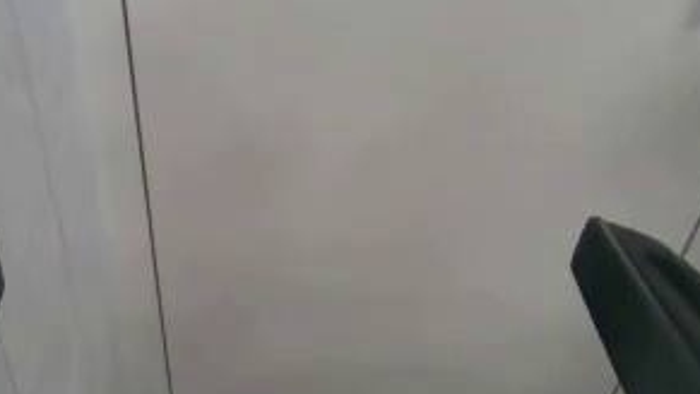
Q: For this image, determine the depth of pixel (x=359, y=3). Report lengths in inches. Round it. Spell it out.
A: nineteen inches
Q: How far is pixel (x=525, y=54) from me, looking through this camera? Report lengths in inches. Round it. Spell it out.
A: twenty inches
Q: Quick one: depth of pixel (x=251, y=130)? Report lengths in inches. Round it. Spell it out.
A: twenty-one inches
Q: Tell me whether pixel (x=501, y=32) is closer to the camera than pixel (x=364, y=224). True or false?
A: true
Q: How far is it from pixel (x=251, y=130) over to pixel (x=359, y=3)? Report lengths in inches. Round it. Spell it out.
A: four inches
